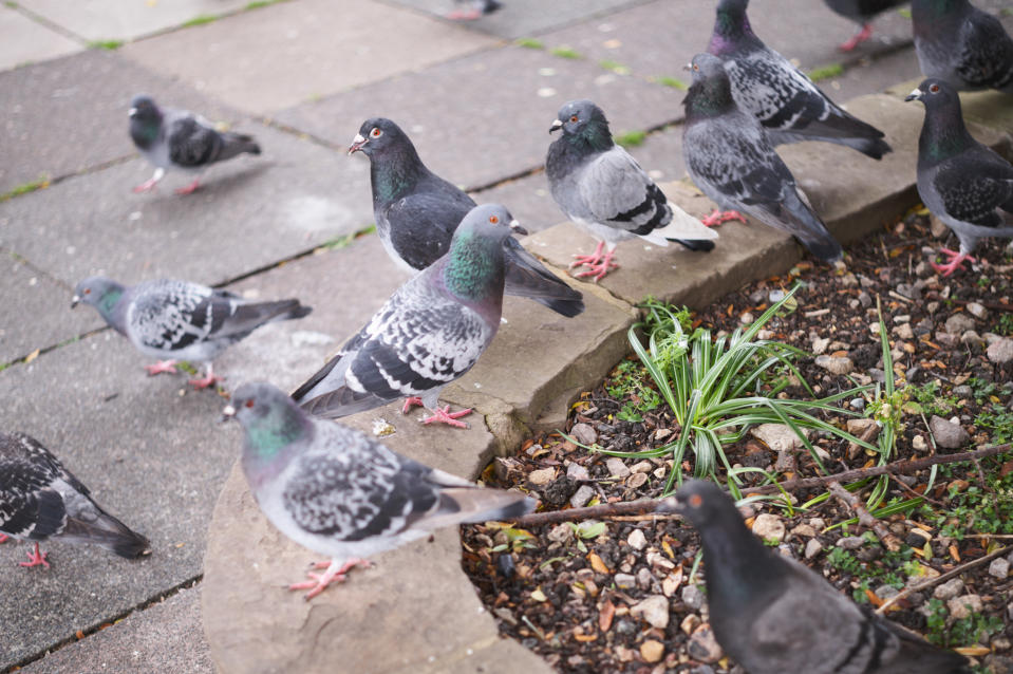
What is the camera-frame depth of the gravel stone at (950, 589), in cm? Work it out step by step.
Edges: (933, 596), (963, 582)
True size across the line of sight ≈ 9.8 cm
Size in pixels = √((963 - 933)² + (596 - 582)²) = 33 px
Focal length ≈ 890 px
Distance from the camera = focal length · true size / size in pixels = 890 · 9.8 / 33 = 264.3 cm
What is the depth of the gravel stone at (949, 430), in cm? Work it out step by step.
Edges: (931, 433), (967, 433)
True size across the line of sight ≈ 12.9 cm
Size in pixels = 967 - 931 = 36 px
Distance from the camera = focal length · true size / size in pixels = 890 · 12.9 / 36 = 318.9 cm
